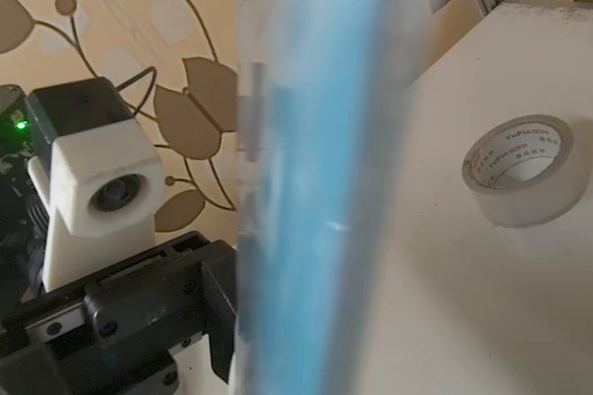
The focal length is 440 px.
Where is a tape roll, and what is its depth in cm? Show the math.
Pixel: (502, 167)
Endpoints: (502, 123), (550, 219)
Size in the image = sqrt((550 - 502)^2 + (219 - 123)^2) = 107 px
Real size: about 10.1 cm
Distance = focal length * real size / size in the image = 440 * 10.1 / 107 = 41.5 cm
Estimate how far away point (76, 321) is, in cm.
19.9
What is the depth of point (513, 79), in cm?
54.5
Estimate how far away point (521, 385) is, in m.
0.316
